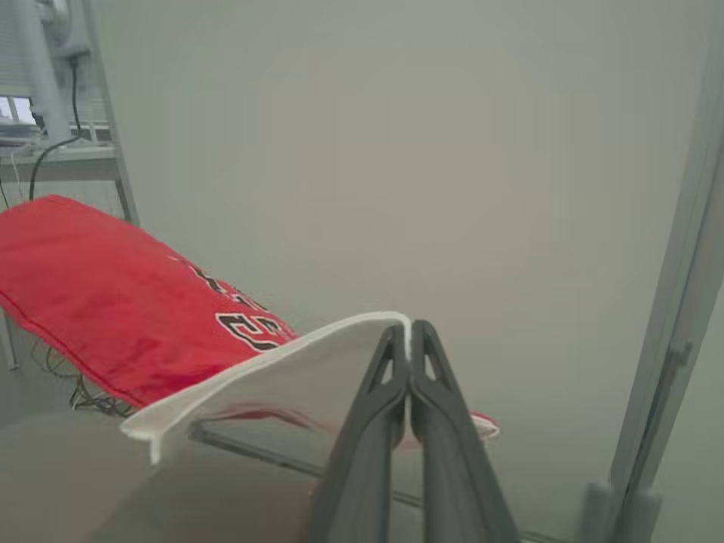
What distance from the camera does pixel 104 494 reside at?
476 mm

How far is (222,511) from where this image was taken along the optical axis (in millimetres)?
442

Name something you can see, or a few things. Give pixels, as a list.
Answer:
- white sleeve (284, 377)

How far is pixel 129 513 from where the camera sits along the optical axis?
0.44 meters

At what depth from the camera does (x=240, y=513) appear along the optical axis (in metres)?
0.44

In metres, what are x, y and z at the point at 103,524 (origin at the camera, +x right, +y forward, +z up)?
(-0.297, 0.426, -0.291)

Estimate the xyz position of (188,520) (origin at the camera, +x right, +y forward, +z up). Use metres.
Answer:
(-0.203, 0.427, -0.289)

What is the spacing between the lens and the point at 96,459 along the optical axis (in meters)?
0.55

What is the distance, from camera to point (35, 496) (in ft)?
1.56

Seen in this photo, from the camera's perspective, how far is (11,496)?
477mm

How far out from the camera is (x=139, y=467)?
1.745 feet
